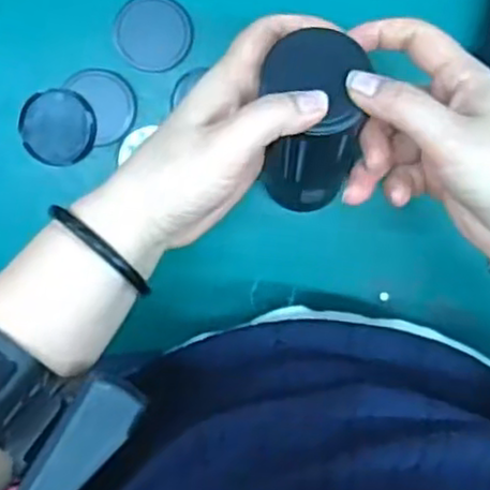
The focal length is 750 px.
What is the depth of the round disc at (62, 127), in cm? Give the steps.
Opposite edges: (17, 127), (97, 127)
Real size: about 5.3 cm
Size in the image = 97 - 17 = 80 px
Distance = focal length * real size / size in the image = 750 * 5.3 / 80 = 49.7 cm
